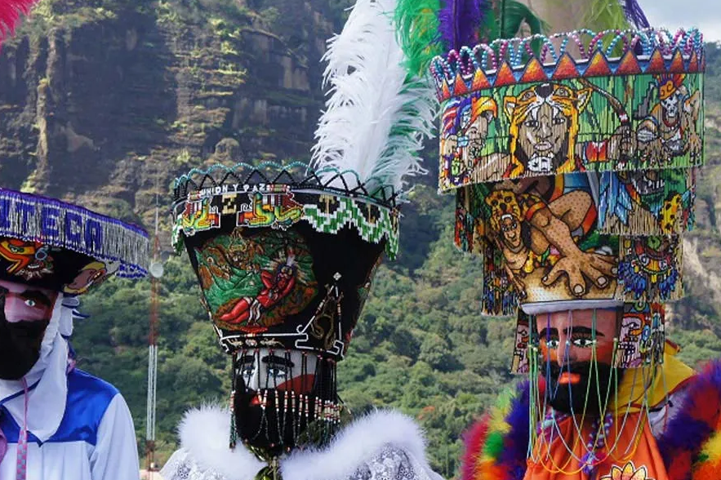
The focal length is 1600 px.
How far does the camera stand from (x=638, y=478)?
408 cm

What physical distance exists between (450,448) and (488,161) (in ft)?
5.53

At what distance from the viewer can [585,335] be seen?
13.6 feet

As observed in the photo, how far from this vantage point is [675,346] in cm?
451

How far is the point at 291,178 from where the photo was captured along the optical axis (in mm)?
5154

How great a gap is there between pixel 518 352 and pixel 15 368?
212 centimetres

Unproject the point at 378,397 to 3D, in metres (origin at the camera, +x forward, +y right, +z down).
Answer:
(50.15, 0.56, 4.93)

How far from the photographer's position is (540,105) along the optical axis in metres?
4.01

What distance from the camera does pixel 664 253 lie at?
4133 millimetres

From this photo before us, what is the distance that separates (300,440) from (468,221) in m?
1.16

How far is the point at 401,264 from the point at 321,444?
188ft

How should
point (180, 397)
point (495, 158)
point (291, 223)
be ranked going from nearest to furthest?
point (495, 158), point (291, 223), point (180, 397)

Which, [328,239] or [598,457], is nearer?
[598,457]

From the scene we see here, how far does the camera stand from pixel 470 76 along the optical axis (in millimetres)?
4134

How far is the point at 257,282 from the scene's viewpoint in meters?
5.17

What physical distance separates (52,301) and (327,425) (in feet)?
4.07

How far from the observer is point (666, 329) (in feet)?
14.3

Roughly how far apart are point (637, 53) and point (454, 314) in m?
57.9

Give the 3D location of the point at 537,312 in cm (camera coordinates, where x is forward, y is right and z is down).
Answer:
(419, 46, 19)

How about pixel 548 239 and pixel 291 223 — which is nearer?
pixel 548 239

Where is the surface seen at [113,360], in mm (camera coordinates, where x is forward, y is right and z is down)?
(60158, -9344, 4554)

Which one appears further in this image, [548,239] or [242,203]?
[242,203]

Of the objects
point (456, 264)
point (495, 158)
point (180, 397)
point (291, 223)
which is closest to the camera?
point (495, 158)
